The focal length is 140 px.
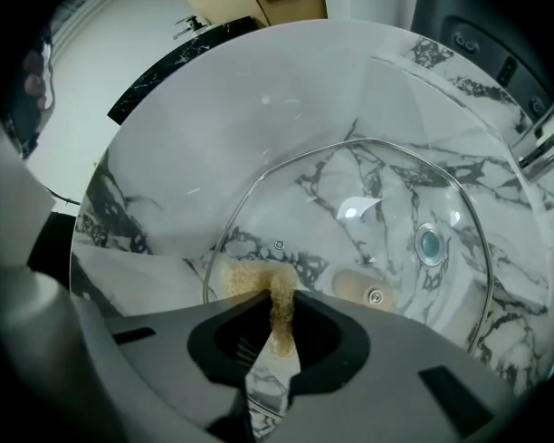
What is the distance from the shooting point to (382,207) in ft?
0.504

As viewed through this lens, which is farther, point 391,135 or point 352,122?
point 352,122

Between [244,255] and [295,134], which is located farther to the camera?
[244,255]

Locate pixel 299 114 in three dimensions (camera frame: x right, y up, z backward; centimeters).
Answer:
(1.9, 9.7, -10.5)

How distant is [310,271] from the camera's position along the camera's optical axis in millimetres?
156

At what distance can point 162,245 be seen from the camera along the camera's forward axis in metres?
0.120

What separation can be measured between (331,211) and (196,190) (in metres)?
0.151

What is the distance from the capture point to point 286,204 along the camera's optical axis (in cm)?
18.1

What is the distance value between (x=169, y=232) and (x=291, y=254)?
0.137m

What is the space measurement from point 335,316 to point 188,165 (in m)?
0.131

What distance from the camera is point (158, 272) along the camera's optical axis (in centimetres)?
11.3

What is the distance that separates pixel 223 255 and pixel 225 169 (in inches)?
4.77

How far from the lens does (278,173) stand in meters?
0.166

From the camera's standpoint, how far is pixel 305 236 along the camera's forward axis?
6.55 inches

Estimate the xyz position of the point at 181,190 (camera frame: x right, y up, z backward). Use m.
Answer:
(-0.075, 0.024, -0.094)

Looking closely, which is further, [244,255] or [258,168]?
[244,255]

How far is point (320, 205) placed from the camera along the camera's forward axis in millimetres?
171

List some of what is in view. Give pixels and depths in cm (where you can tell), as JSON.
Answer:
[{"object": "screw", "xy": [377, 297]}, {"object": "glass lid", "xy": [352, 198]}, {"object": "drain", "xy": [431, 243]}, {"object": "round marble basin", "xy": [216, 142], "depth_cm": 8.4}]
